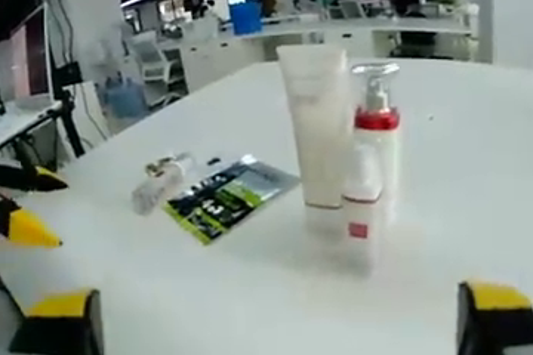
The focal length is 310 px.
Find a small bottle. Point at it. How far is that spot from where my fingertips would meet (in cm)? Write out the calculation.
Where the fingertips would meet: at (304, 278), depth: about 12.8 cm
Small bottle: at (361, 198), depth: about 21.8 cm
Ahead = object depth - fingertip depth = 21.8 - 12.8 = 9.0 cm
Right of the fingertips: about 4.9 cm
Down from the fingertips: about -2.1 cm
Total distance = sqrt(ahead^2 + right^2 + down^2) = sqrt(9.0^2 + 4.9^2 + (-2.1)^2) = 10.5 cm
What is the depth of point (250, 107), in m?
0.733
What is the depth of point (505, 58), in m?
1.969
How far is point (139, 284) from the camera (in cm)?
27.2
